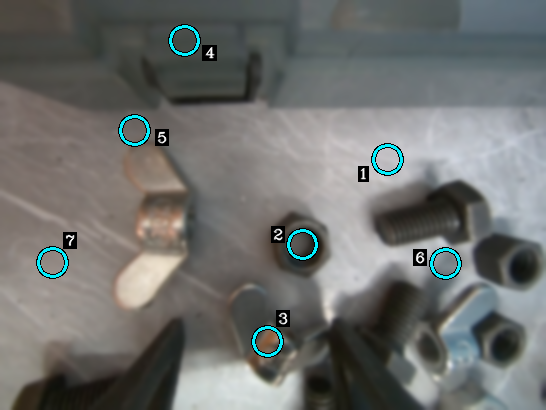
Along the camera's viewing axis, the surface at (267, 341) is nine centimetres out.
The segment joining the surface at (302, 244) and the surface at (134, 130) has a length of eight centimetres.
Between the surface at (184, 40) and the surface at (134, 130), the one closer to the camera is the surface at (184, 40).
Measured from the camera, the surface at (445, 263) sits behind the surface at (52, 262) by three centimetres.
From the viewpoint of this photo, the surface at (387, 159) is ten centimetres away.
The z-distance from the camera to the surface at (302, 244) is ten centimetres.
